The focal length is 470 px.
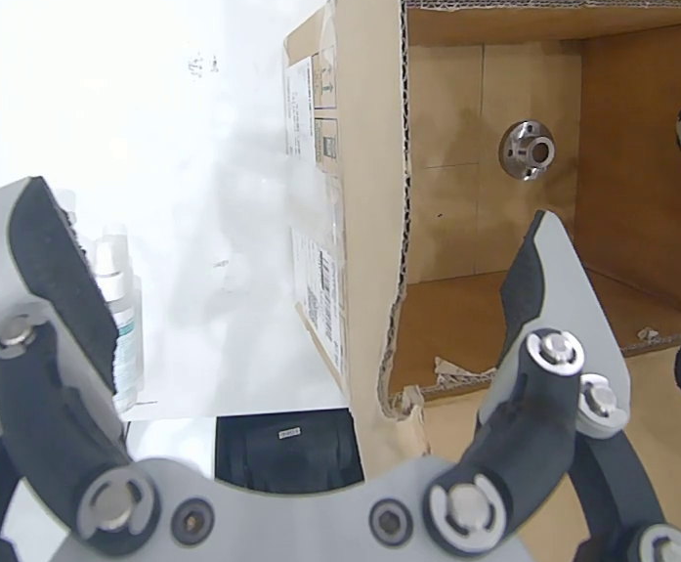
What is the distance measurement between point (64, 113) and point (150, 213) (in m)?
0.102

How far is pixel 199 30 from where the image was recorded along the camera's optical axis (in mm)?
332

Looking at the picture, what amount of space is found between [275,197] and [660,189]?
332mm

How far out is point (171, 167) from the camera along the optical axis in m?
0.363

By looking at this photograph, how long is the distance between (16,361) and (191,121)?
32.1 cm

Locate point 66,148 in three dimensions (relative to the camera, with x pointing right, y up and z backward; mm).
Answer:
(-213, 101, -333)

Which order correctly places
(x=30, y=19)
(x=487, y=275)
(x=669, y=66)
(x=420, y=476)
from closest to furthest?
1. (x=420, y=476)
2. (x=30, y=19)
3. (x=669, y=66)
4. (x=487, y=275)

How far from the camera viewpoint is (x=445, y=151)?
1.463ft

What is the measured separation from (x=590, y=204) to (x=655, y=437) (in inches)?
9.52

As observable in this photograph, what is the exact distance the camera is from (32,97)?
312mm

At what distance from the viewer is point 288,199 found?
39.8 centimetres

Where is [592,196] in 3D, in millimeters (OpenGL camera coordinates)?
(255, 85, -483)

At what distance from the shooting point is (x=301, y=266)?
14.91 inches

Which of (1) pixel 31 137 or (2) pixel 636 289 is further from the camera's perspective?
(2) pixel 636 289

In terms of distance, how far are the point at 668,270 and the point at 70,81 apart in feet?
1.683

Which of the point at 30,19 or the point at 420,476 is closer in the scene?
the point at 420,476

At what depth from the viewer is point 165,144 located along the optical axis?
355 millimetres

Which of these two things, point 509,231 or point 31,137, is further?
point 509,231

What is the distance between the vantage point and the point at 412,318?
1.342 ft

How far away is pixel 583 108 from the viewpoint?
0.469 metres

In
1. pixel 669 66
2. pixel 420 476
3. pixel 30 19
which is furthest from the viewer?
pixel 669 66

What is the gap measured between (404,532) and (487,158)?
0.447m

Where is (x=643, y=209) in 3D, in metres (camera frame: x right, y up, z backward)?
(0.270, 0.063, -0.428)
